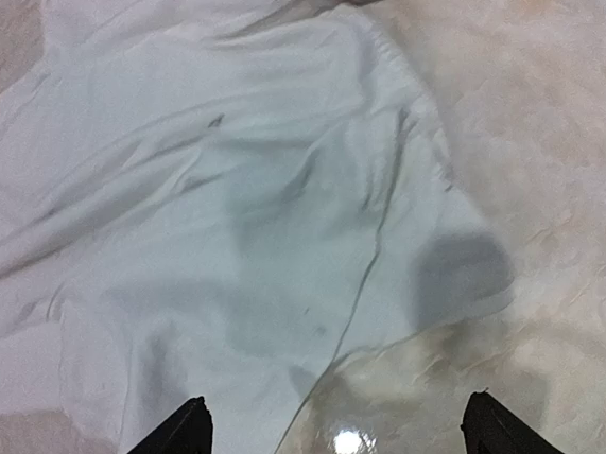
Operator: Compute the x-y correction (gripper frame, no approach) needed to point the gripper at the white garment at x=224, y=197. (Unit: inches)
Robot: 2.3 left, 1.0 up
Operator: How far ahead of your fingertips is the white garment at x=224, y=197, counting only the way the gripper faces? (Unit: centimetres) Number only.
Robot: 11.4
